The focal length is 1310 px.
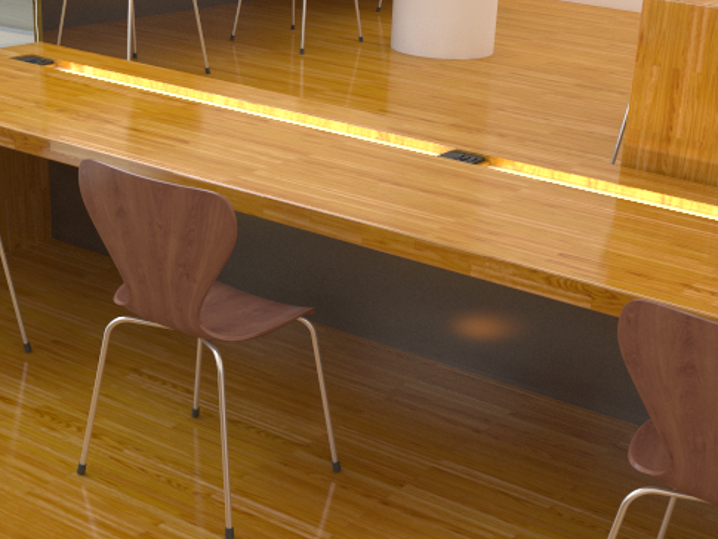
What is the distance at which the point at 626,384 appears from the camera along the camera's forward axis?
10.2 feet

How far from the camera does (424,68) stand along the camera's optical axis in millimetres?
5124

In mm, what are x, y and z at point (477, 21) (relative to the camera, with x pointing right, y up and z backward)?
(474, 987, -5322)

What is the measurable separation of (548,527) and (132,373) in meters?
1.16

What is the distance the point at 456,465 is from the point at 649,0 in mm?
1103

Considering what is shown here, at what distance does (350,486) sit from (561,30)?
3.82 metres

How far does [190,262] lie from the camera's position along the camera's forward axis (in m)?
2.44

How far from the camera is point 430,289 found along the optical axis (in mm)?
3378

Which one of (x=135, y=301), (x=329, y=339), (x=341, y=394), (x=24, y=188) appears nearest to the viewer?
(x=135, y=301)

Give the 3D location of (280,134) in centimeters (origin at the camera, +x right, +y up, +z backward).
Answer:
(-18, 32, -313)

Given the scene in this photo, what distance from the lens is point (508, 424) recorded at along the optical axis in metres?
3.10

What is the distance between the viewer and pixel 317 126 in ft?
10.9

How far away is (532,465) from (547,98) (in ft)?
7.00

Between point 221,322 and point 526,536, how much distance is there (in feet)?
2.47

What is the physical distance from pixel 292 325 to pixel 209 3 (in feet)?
9.81

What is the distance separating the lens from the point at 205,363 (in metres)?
3.34

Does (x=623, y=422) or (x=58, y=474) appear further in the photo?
(x=623, y=422)

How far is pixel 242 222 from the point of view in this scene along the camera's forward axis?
3.70m

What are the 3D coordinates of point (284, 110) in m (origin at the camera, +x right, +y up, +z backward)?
(-0.19, 0.40, -3.36)

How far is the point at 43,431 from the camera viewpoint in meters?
2.94

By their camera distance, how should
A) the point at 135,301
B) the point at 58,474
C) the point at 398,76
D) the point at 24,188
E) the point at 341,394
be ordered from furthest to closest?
1. the point at 398,76
2. the point at 24,188
3. the point at 341,394
4. the point at 58,474
5. the point at 135,301

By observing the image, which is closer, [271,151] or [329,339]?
[271,151]

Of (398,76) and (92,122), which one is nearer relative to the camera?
(92,122)
